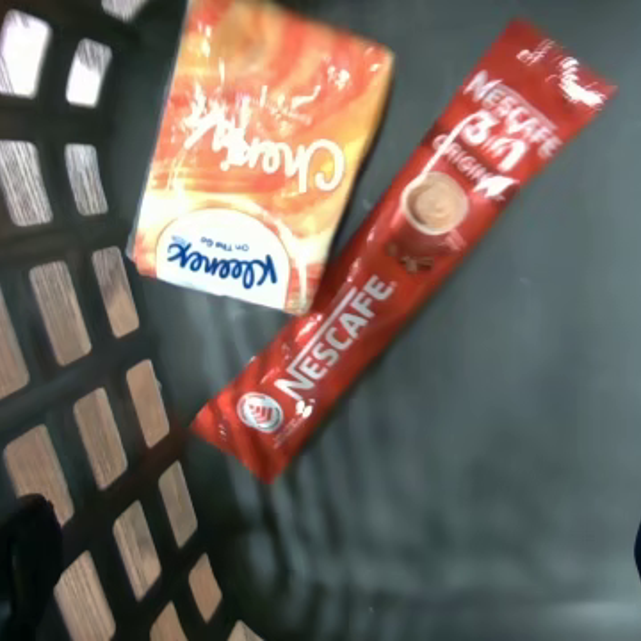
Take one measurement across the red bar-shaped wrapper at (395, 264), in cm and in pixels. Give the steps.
Actual span: about 15.6 cm
Edge pixels: (240, 459), (565, 53)
Apparent span = sqrt((565 - 240)^2 + (459 - 53)^2) = 520 px
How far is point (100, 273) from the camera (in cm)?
16.0
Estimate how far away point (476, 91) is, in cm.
15.6
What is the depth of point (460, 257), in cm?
16.9
